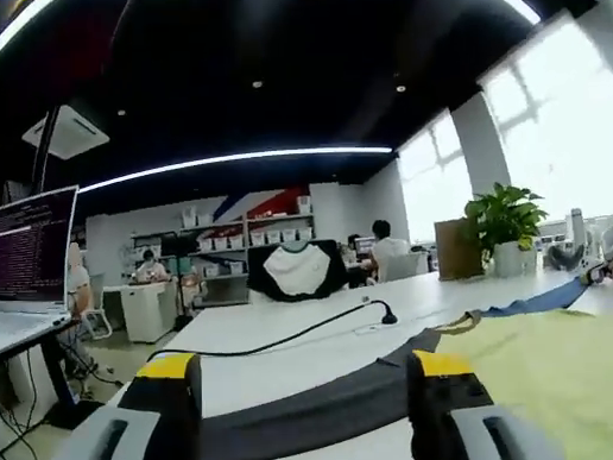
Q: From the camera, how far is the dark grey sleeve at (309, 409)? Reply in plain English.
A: It's about 24 centimeters away.
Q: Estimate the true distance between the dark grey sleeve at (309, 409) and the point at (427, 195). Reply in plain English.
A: It comes to 406 centimeters.
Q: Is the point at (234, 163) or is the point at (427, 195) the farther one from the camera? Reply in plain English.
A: The point at (234, 163) is deeper.
